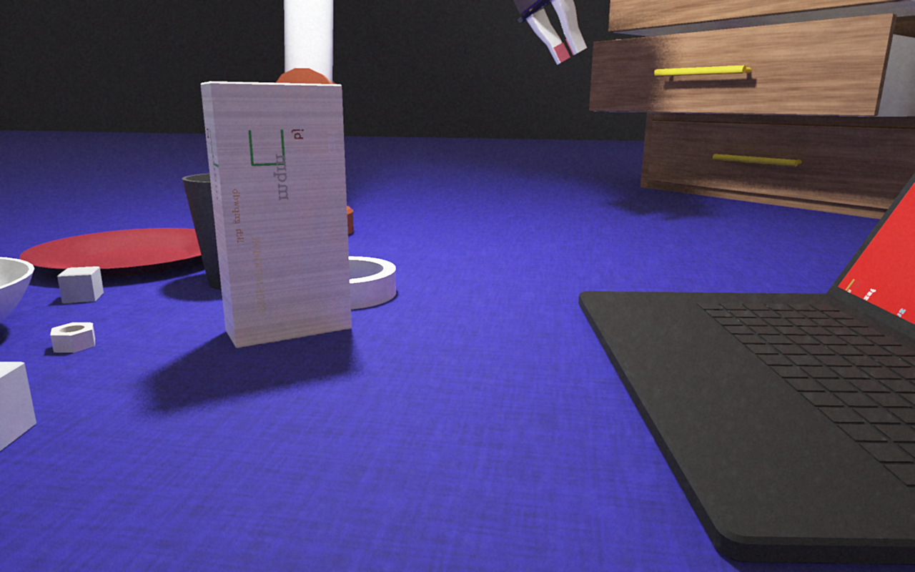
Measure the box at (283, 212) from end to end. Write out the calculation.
Physical size ~ 18.4 cm
Endpoints: (270, 83), (296, 337)
Size in pixels = sqrt((296 - 270)**2 + (337 - 83)**2) = 255 px
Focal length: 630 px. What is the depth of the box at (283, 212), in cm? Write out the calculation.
Distance from the camera = focal length * physical size / size in pixels = 630 * 18.4 / 255 = 45.5 cm
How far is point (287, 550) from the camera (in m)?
0.251
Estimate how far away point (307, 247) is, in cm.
46.4
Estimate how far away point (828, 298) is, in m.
0.548
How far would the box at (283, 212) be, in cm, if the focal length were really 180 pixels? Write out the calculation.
Distance from the camera = focal length * physical size / size in pixels = 180 * 18.4 / 255 = 13.0 cm
